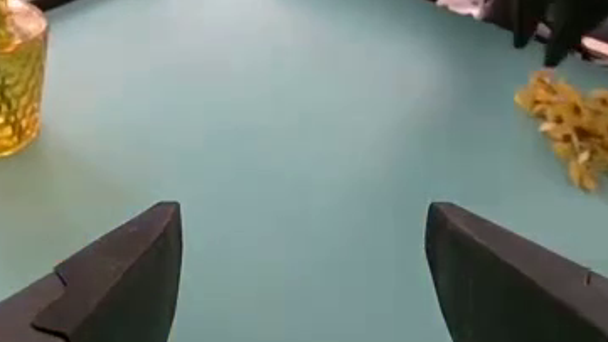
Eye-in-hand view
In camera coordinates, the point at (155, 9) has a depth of 49.8 centimeters.
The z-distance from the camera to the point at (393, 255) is 33.5 centimeters.
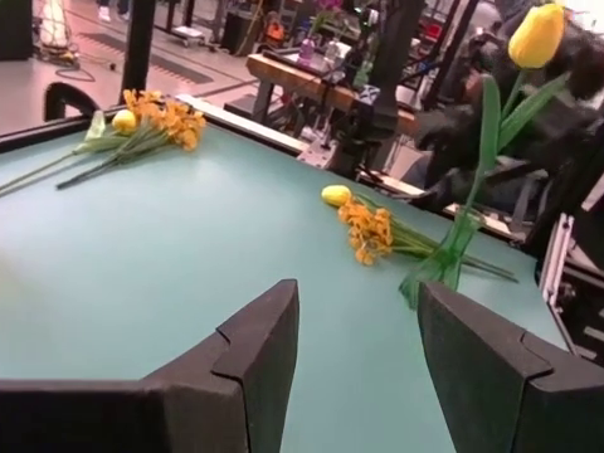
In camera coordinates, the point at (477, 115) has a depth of 49.4 centimeters.
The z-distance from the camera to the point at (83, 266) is 38.7 centimeters.
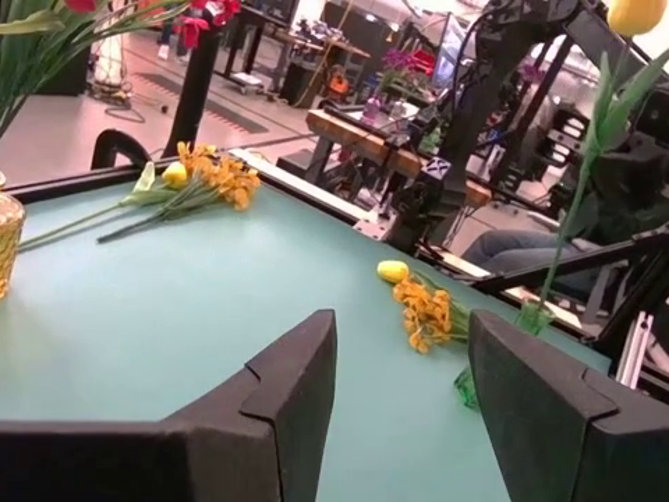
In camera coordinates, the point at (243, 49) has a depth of 559.0 centimeters.
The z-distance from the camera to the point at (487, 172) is 231.7 centimeters.
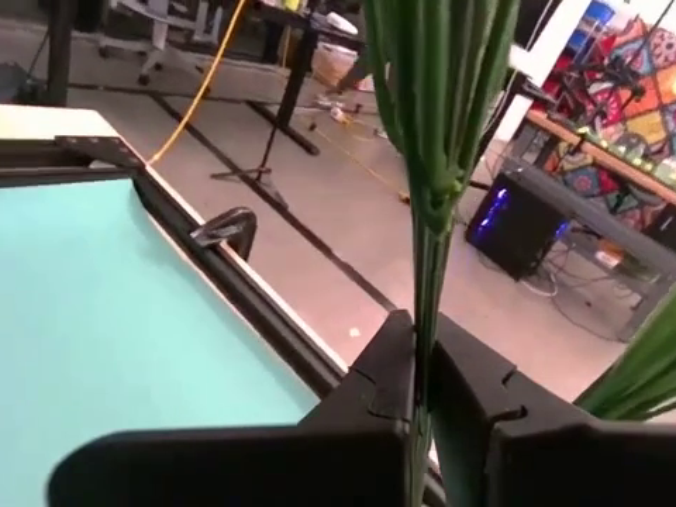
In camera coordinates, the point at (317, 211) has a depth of 251.8 centimeters.
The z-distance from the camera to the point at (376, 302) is 204.3 centimeters.
